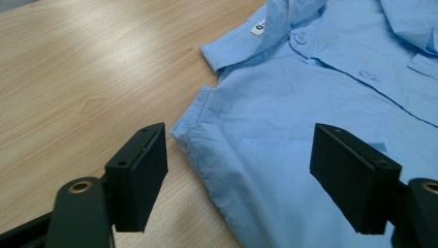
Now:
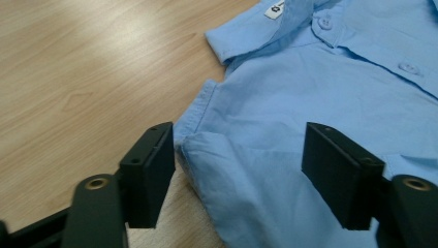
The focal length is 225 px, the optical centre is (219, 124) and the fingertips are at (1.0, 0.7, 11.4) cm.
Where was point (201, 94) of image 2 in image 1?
[199, 97]
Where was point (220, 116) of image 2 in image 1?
[214, 114]
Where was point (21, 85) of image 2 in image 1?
[43, 92]
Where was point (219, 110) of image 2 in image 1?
[214, 109]
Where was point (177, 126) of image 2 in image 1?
[179, 123]
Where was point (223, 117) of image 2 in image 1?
[217, 115]
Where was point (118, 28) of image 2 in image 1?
[125, 44]
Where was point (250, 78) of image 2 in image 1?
[238, 83]
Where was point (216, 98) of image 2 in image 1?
[211, 100]
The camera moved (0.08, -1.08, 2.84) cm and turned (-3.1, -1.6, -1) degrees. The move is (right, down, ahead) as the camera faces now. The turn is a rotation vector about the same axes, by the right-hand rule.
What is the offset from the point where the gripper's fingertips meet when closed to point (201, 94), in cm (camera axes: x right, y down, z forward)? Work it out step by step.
Match in image 1: (199, 97)
Lens distortion: small
Without the rotation = (199, 97) rotated by (3.1, 1.6, 1) degrees = (206, 84)
Shift in y = 84 - 94 = -10 px
Pixels from centre = 84 - 124 = -40 px
Depth = (focal length * move down - pixels from centre * move ahead) / shift = (225 * (-1.08) - (-40) * 2.84) / (-10) = (-243 - (-113.6)) / (-10) = -129.4 / (-10) = 12.9 cm
Right of the camera = (x - centre x) * depth / focal length = (201 - 219) * 12.9 / 225 = -1.0 cm
Down from the camera = (y - centre y) * depth / focal length = (94 - 124) * 12.9 / 225 = -1.7 cm
Offset = (right, down, depth) - fingertips = (-1.0, -1.7, 12.9) - (1.0, 0.7, 11.4) = (-2.0, -2.4, 1.5) cm
Between the fingers? no
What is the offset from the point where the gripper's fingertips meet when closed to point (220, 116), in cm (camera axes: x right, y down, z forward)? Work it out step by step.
Match in image 1: (214, 114)
Lens distortion: small
Without the rotation = (214, 114) rotated by (3.1, 1.6, 1) degrees = (221, 102)
Shift in y = 102 - 116 = -14 px
Pixels from centre = 102 - 124 = -22 px
Depth = (focal length * move down - pixels from centre * move ahead) / shift = (225 * (-1.08) - (-22) * 2.84) / (-14) = (-243 - (-62.48)) / (-14) = -180.52 / (-14) = 12.9 cm
Right of the camera = (x - centre x) * depth / focal length = (220 - 219) * 12.9 / 225 = 0.1 cm
Down from the camera = (y - centre y) * depth / focal length = (116 - 124) * 12.9 / 225 = -0.5 cm
Offset = (right, down, depth) - fingertips = (0.1, -0.5, 12.9) - (1.0, 0.7, 11.4) = (-0.9, -1.2, 1.5) cm
Between the fingers? no
